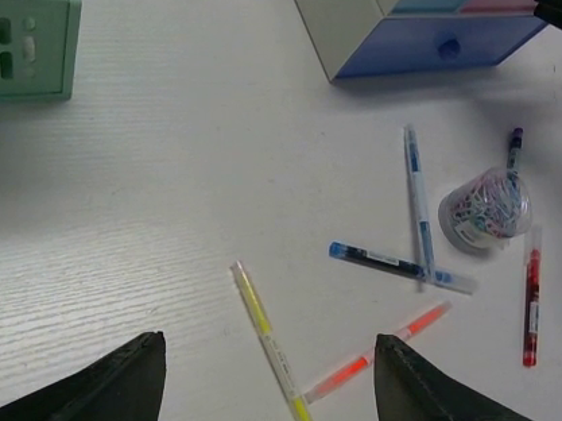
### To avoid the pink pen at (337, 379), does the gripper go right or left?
Left

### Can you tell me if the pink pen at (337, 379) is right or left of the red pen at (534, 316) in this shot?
Left

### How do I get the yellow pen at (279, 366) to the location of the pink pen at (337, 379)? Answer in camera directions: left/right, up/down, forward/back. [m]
Right 0.041 m, then down 0.013 m, then forward 0.020 m

